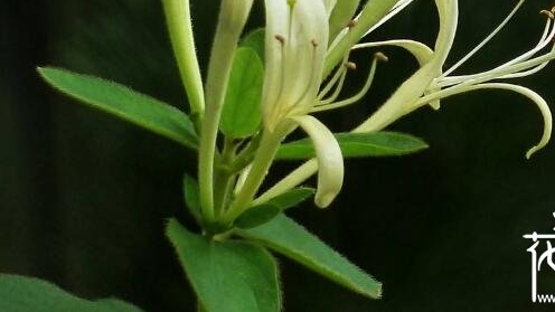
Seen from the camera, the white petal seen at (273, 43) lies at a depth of 22 centimetres.
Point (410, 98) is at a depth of 24 centimetres.
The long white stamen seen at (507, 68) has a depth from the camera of 26 centimetres.
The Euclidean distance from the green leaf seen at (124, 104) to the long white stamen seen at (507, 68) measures 6 centimetres.
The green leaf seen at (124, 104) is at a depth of 23 centimetres.
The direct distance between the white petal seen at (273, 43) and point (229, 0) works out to 1 centimetre.
